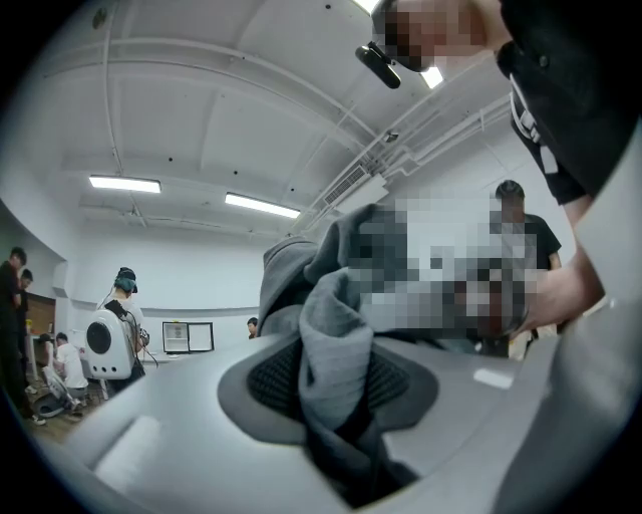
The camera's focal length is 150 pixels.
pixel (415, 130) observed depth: 160.1 cm
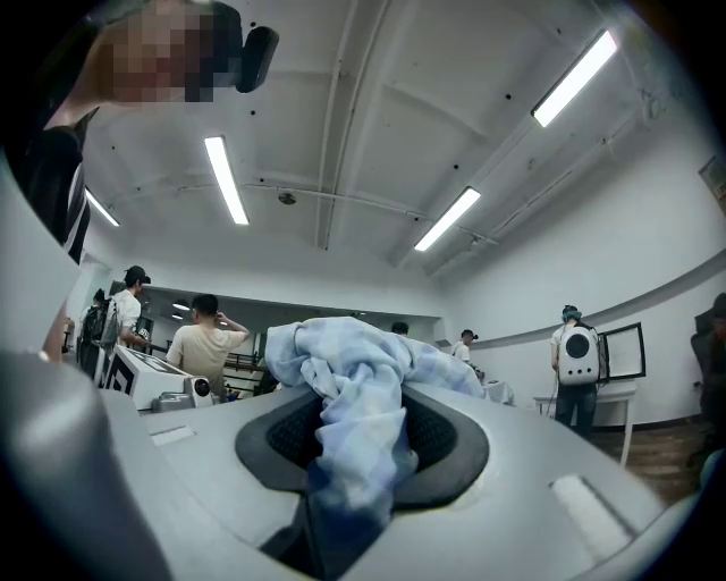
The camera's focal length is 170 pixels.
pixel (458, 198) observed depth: 158.8 cm
